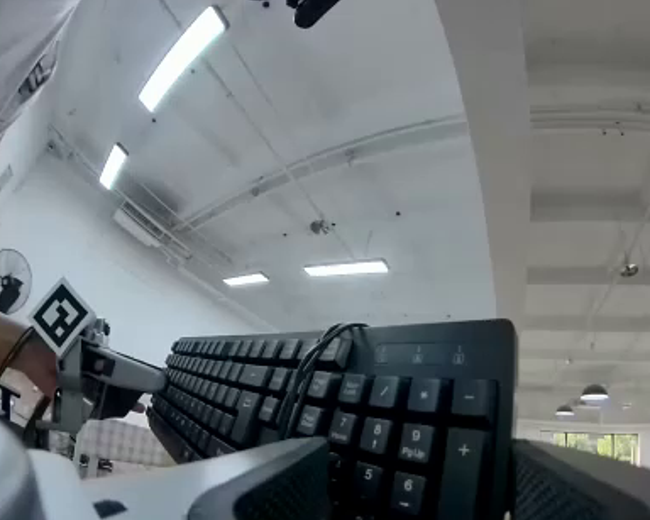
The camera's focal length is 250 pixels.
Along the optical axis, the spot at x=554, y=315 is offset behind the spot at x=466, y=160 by 1.15 m.
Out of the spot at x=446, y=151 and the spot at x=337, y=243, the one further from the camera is the spot at x=337, y=243.
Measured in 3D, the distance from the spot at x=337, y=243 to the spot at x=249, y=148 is 1.90 m.
